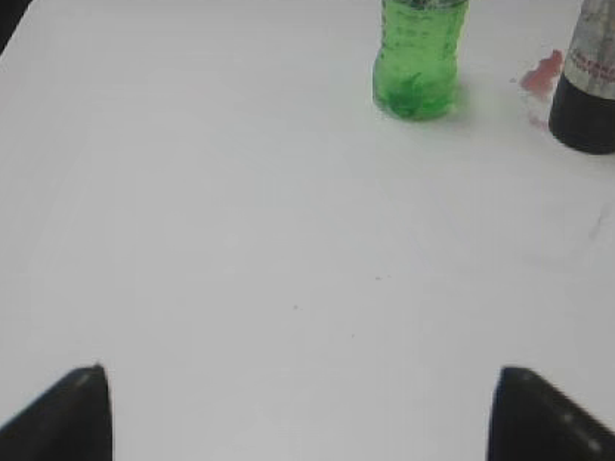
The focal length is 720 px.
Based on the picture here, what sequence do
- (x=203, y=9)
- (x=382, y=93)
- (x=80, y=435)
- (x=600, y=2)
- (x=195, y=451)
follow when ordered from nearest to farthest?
(x=80, y=435)
(x=195, y=451)
(x=600, y=2)
(x=382, y=93)
(x=203, y=9)

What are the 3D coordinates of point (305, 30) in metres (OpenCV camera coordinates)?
(-0.002, -0.170, 0.616)

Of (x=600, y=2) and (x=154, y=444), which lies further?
(x=600, y=2)

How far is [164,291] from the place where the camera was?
1.397ft

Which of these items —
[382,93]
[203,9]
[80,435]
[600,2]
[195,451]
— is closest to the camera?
[80,435]

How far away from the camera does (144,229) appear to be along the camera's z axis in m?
0.460

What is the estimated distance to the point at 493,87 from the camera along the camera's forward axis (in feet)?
1.829

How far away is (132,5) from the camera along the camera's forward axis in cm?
64.6

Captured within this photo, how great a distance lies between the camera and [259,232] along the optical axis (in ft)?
1.501

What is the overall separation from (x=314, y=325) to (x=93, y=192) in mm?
183

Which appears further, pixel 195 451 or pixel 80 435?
pixel 195 451

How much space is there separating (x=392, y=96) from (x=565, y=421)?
436 millimetres

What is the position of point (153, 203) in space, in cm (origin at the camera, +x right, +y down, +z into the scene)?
(-10.2, -1.8, 47.7)

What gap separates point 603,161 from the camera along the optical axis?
19.59 inches

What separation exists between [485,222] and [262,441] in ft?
0.656

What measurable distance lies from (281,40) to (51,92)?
7.51 inches

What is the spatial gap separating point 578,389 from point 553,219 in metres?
0.122

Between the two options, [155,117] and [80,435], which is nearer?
[80,435]

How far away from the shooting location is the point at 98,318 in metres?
0.413

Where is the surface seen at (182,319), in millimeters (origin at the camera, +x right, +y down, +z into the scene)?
(-71, 51, 412)

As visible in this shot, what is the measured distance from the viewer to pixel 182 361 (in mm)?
393

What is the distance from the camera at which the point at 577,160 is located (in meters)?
0.499

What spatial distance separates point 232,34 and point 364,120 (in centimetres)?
15.7
